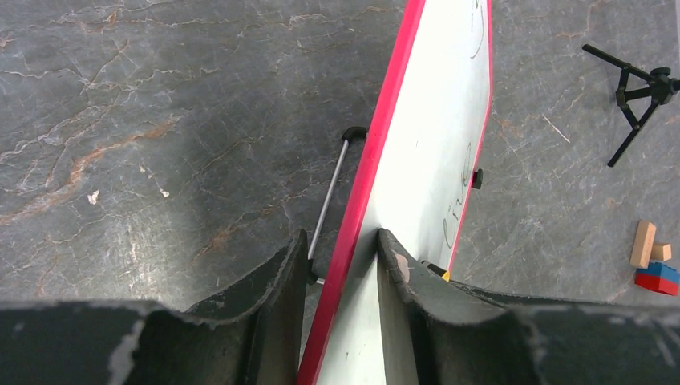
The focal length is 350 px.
Query: depth of the spot at (437, 37)
Report lengths in centimeters. A rough figure will do.
Result: ~17 cm
Query: Would the spot at (655, 126) be more than 100 cm from the camera in this shot? Write 1 for yes and 0 for no.
Result: 0
Query: Is the spot at (225, 113) further away from the camera than the spot at (362, 77)? Write 1 for yes and 0 for no.
Result: 0
Query: Between the spot at (591, 233) and the spot at (0, 162), what's closest to the camera?
Result: the spot at (0, 162)
